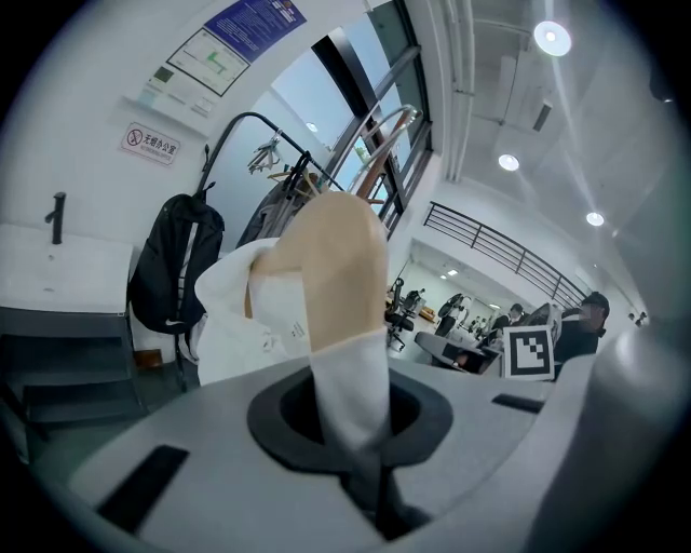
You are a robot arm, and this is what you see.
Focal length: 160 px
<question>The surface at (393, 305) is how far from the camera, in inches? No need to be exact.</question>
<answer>Roughly 123 in.</answer>
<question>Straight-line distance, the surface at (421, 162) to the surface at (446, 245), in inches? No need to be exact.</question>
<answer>94 in or so.</answer>
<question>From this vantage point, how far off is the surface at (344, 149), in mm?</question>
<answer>Close to 1334 mm.</answer>
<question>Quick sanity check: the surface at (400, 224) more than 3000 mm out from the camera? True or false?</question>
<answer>True</answer>
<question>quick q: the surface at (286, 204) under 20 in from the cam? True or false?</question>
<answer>False</answer>
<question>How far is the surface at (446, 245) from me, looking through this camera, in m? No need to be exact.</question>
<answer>It's 4.25 m away.</answer>
